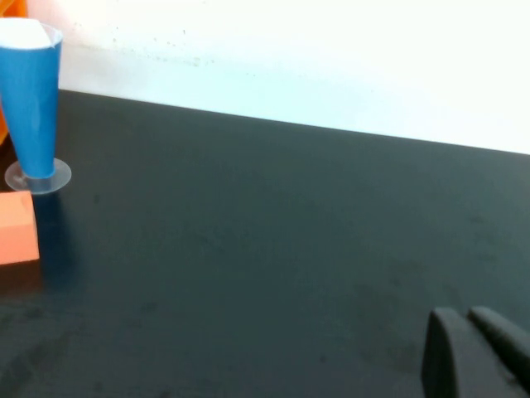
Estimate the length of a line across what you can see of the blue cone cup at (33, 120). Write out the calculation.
Actual size ≈ 14.1 cm
Edge pixels: (28, 19), (38, 192)
Size in the image = √((38 − 28)² + (192 − 19)²) = 173 px
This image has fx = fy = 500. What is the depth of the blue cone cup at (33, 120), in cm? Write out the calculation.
Depth = focal length × actual size / size in the image = 500 × 14.1 / 173 = 40.8 cm
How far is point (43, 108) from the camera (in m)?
0.395
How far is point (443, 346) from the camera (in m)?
0.102
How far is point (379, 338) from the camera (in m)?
0.383
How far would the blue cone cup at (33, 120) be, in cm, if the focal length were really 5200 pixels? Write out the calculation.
Depth = focal length × actual size / size in the image = 5200 × 14.1 / 173 = 423.8 cm
